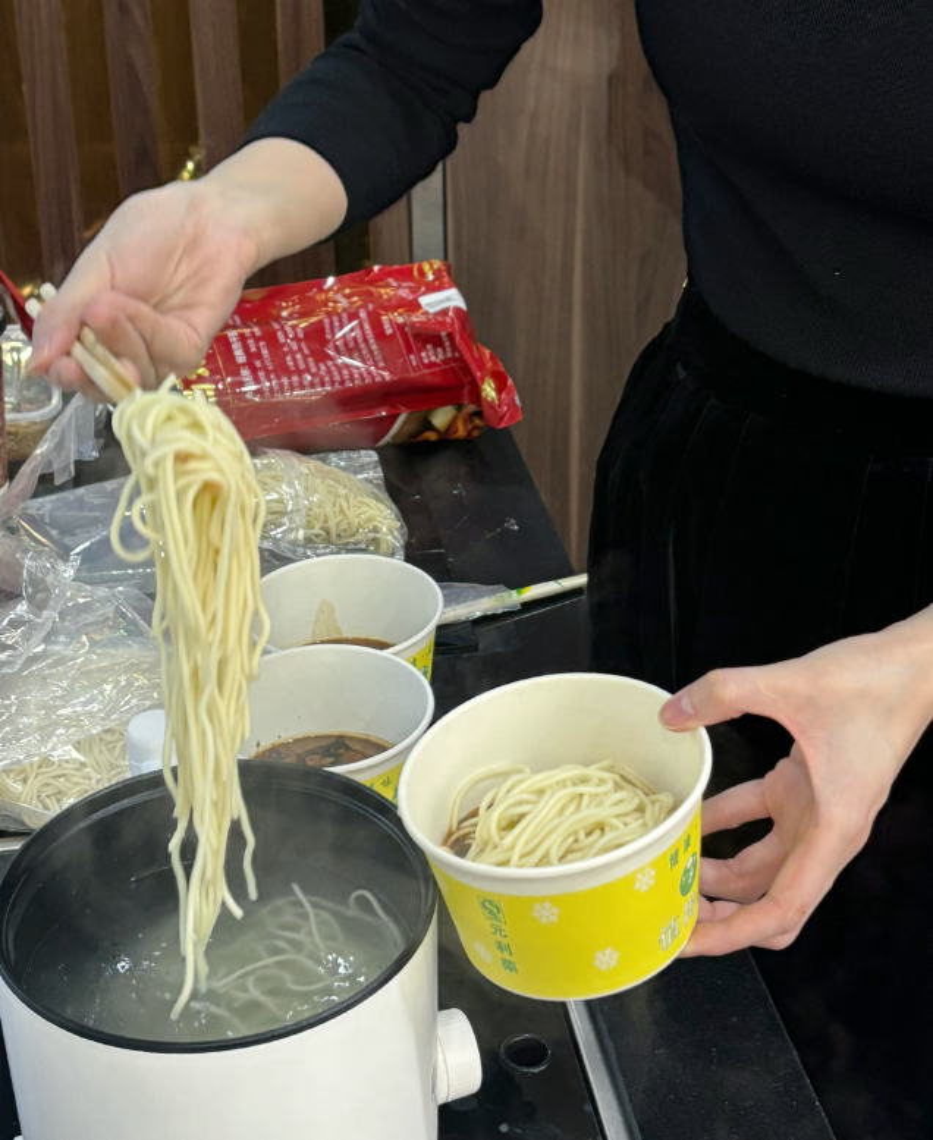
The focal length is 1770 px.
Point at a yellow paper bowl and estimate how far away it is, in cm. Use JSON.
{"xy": [584, 897], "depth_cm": 80.3}
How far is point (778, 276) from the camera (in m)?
1.067
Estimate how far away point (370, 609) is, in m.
1.092
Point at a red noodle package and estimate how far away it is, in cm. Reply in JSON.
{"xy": [355, 364], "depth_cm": 150.9}
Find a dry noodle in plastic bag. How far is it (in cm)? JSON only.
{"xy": [327, 505], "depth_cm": 134.7}
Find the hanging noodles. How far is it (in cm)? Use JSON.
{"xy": [198, 628], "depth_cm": 85.2}
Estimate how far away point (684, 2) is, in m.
1.012
